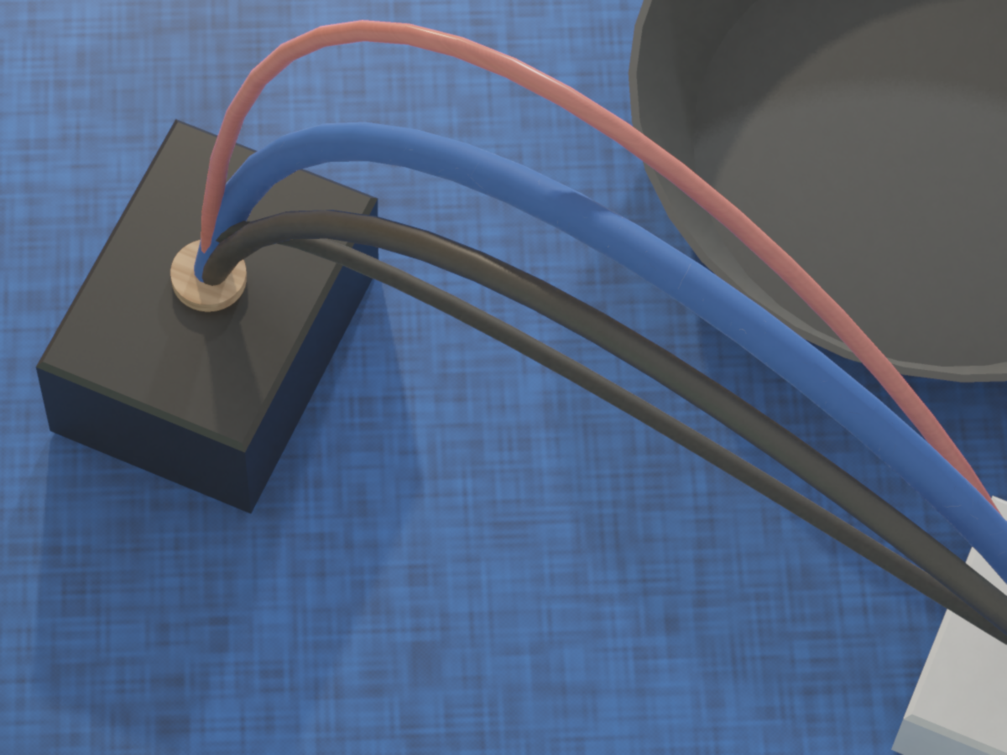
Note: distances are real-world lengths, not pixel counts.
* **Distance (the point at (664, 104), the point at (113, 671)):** 11.5 inches.
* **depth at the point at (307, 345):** 44.2 inches.
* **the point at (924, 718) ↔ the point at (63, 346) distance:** 12.6 inches.
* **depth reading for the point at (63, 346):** 43.6 inches.
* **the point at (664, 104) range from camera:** 47.0 inches.
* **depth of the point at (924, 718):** 42.4 inches.
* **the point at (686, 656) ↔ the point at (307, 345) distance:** 6.7 inches.
